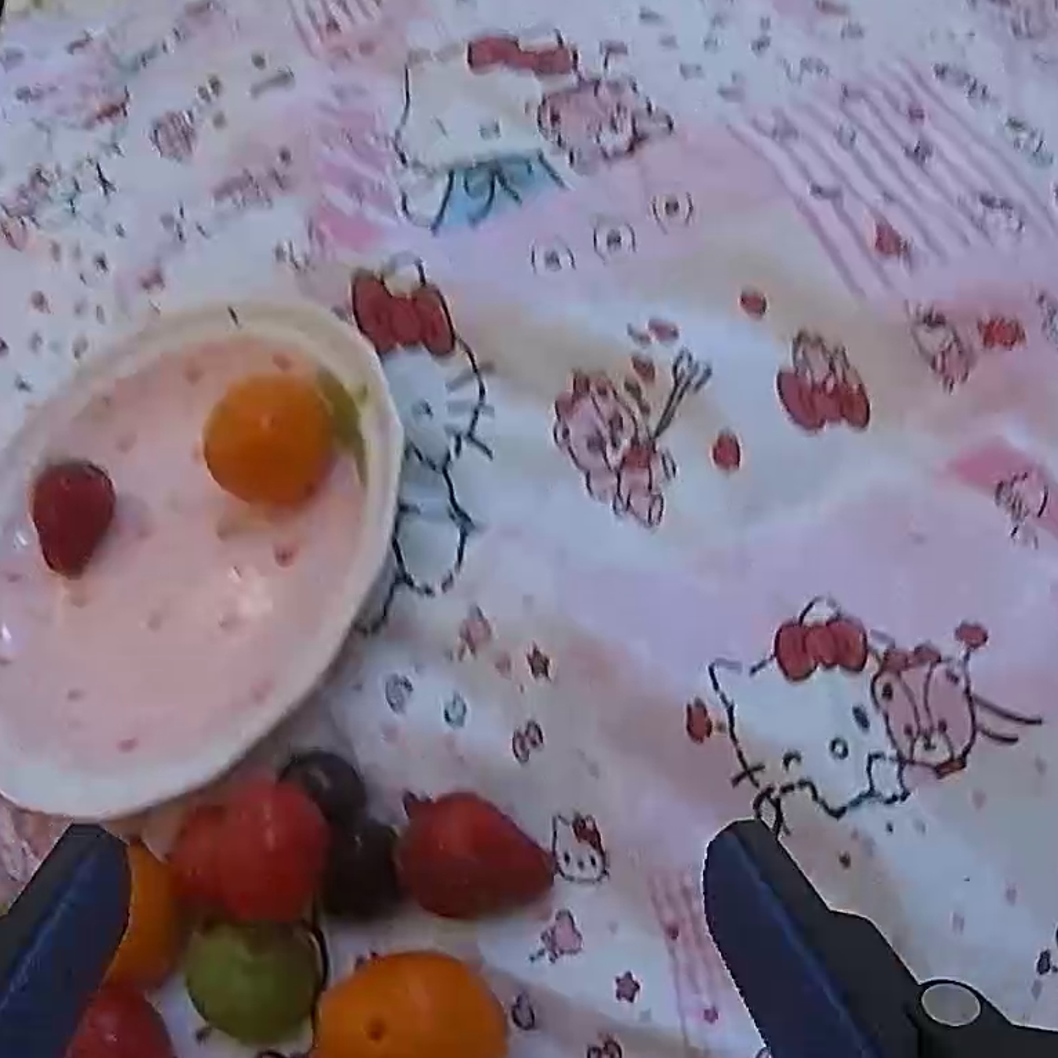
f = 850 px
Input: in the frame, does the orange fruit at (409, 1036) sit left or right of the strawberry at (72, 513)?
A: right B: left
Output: A
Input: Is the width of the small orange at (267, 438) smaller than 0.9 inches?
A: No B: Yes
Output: A
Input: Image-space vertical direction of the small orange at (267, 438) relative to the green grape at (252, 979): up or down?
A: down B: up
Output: B
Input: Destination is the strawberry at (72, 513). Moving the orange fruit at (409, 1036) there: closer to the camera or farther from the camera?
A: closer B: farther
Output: B
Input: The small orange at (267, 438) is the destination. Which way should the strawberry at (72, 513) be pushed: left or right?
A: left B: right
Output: B
